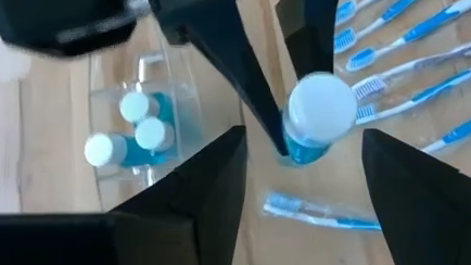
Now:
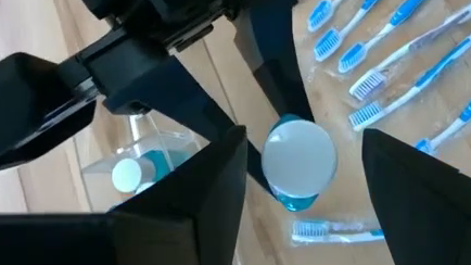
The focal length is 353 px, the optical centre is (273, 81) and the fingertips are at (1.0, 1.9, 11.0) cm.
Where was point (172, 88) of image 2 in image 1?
[218, 24]
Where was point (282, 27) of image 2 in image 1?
[330, 0]
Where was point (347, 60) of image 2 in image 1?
[357, 60]
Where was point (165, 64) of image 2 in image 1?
out of view
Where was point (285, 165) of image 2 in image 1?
[312, 111]
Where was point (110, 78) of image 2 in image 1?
out of view
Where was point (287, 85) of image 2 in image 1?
[317, 54]
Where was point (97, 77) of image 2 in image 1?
out of view
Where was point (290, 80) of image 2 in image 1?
[322, 51]
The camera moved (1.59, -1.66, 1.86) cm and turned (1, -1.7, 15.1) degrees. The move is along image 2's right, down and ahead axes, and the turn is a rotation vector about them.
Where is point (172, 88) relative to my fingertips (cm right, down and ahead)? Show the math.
Match in image 1: (218, 24)
Lens distortion: small
Without the rotation = (218, 24) rotated by (-1, 1.7, -15.1) degrees = (217, 45)
Disparity in x = 217 - 172 = 45 px
Pixels from centre = 217 - 273 = -56 px
Depth = (focal length * move right - pixels from centre * move ahead) / disparity = (353 * 1.59 - (-56) * 1.86) / 45 = (561.27 - (-104.16)) / 45 = 665.43 / 45 = 14.8 cm
Right of the camera = (x - centre x) * depth / focal length = (172 - 273) * 14.8 / 353 = -4.2 cm
Down from the camera = (y - centre y) * depth / focal length = (88 - 81) * 14.8 / 353 = 0.3 cm
Offset = (right, down, depth) - fingertips = (-4.2, 0.3, 14.8) - (1.0, 1.9, 11.0) = (-5.2, -1.6, 3.8) cm
Between the fingers? no
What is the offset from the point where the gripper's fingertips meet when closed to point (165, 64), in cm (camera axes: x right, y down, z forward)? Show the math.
Match in image 1: out of view, so can't triangulate
Depth by eye ~ 14.9 cm
Right of the camera = (x - centre x) * depth / focal length = (165 - 273) * 14.9 / 353 = -4.6 cm
Down from the camera = (y - centre y) * depth / focal length = (64 - 81) * 14.9 / 353 = -0.7 cm
Offset = (right, down, depth) - fingertips = (-4.6, -0.7, 14.9) - (1.0, 1.9, 11.0) = (-5.6, -2.6, 3.9) cm
Between the fingers? no
